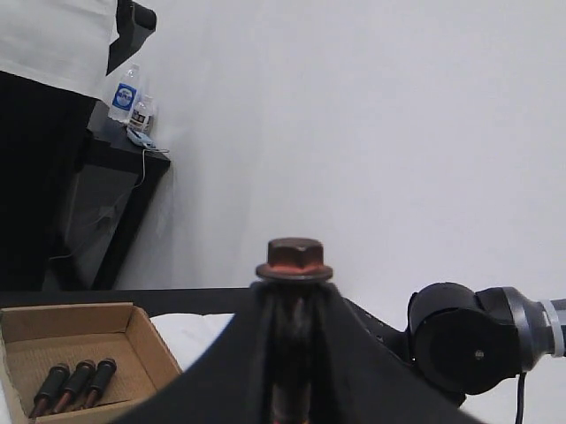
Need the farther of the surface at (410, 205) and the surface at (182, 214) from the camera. The surface at (182, 214)
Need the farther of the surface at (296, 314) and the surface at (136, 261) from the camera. The surface at (136, 261)
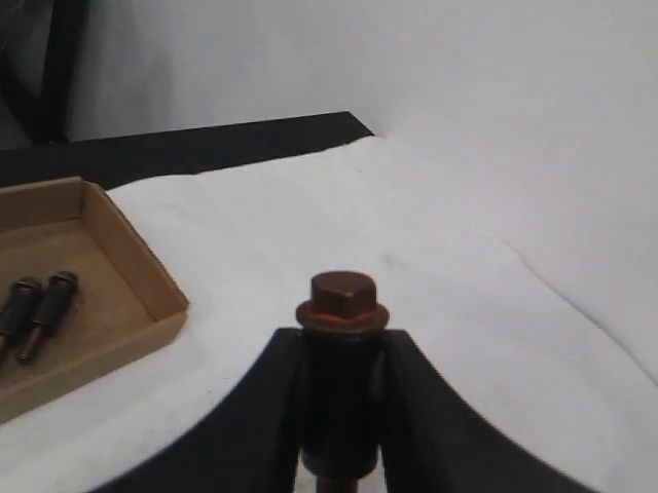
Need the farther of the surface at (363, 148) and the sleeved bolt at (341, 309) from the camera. The surface at (363, 148)
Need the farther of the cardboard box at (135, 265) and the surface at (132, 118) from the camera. The surface at (132, 118)
